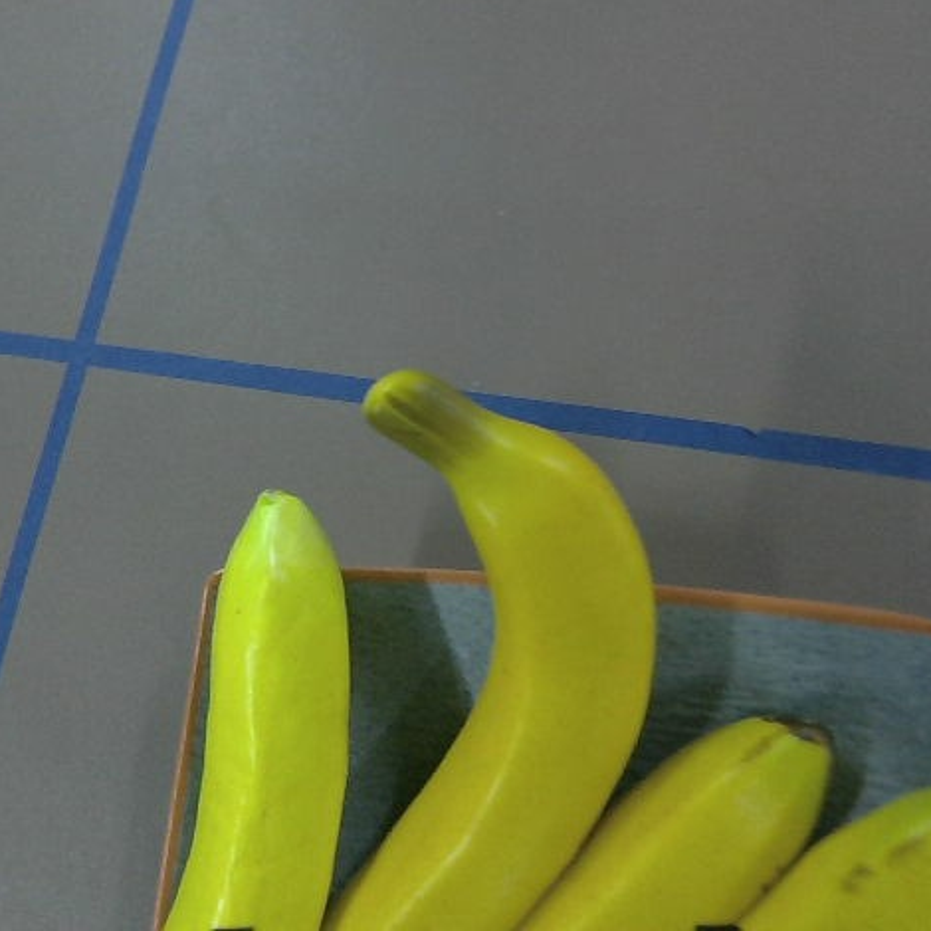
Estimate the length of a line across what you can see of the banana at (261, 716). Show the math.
Real size ≈ 4.0 cm
Edges: (209, 708), (348, 730)
Apparent size = √((348 - 209)² + (730 - 708)²) = 141 px
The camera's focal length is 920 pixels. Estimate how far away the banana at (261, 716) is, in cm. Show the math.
Depth = focal length × real size / apparent size = 920 × 4.0 / 141 = 26.1 cm
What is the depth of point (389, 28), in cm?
38.6
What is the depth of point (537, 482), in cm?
21.4
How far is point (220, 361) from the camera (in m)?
0.37
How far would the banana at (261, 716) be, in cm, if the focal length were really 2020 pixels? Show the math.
Depth = focal length × real size / apparent size = 2020 × 4.0 / 141 = 57.3 cm
